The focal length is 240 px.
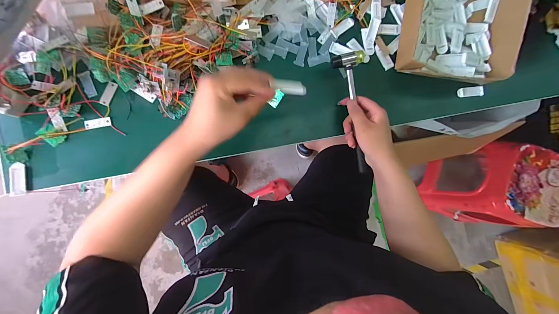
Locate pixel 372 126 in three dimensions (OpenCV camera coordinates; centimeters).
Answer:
(16.7, -5.5, 43.5)

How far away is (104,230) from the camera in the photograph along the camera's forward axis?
327 mm

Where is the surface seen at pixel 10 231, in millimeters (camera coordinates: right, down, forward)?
(-1279, 355, 1155)

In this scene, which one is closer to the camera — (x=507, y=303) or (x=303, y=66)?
(x=303, y=66)

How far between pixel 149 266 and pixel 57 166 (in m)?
0.865

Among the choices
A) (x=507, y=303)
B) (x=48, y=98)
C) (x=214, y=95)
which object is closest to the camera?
(x=214, y=95)

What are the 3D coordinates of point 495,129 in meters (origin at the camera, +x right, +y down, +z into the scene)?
(0.611, -0.078, 0.688)

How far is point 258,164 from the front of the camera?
124.0 cm

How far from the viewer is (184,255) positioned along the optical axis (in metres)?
0.613

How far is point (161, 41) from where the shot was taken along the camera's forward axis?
425mm

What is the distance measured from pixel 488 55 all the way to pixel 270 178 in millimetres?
903

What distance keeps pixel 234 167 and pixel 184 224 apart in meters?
0.628

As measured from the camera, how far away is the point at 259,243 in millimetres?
416

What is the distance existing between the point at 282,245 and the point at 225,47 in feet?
1.217

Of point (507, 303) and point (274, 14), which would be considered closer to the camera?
point (274, 14)

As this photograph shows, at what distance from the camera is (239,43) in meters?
0.467

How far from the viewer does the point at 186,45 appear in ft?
1.398

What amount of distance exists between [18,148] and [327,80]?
58.9 cm

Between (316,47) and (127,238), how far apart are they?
484 millimetres

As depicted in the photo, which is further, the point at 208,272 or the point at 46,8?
the point at 46,8

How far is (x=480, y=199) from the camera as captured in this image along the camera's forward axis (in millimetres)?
970

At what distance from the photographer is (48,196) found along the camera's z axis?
111.7 cm

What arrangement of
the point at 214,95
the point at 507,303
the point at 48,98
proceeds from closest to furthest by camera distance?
the point at 214,95, the point at 48,98, the point at 507,303
